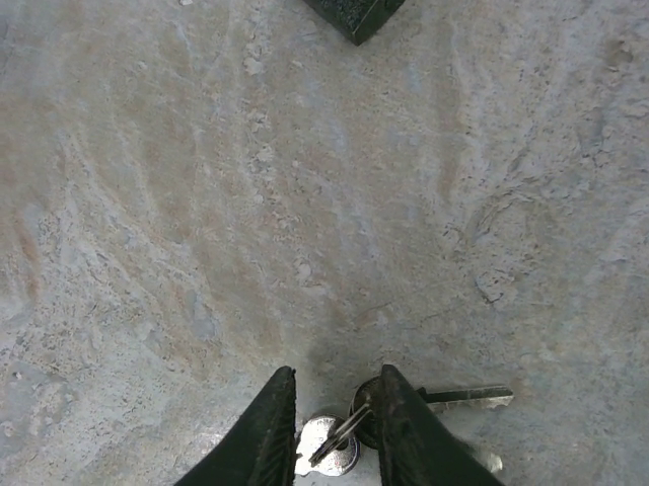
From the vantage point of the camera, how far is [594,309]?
9.4cm

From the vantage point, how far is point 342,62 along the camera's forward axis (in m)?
0.10

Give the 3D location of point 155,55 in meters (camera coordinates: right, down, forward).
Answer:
(-0.051, -0.056, 0.117)

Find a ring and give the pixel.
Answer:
(327, 446)

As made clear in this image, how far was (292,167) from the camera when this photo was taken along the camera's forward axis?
109 mm

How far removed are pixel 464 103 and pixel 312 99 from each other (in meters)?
0.04

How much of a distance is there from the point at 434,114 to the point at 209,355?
0.09 meters

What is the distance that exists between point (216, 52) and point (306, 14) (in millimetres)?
28

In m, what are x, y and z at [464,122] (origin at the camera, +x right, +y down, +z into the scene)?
(0.034, -0.031, 0.099)

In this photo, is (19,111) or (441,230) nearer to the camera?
(441,230)

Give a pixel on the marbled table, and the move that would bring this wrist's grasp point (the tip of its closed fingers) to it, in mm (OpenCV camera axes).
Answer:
[305,203], offset (-8, -46, 13)

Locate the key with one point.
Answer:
(465, 398)

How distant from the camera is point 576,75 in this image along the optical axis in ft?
0.31

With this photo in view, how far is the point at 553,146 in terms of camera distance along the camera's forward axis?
3.75 inches

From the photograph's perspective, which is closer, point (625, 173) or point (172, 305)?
point (625, 173)

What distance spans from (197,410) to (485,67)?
0.400 feet

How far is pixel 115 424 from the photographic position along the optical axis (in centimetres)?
12.1

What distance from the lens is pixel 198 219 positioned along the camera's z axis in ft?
0.38

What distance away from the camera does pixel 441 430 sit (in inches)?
2.50
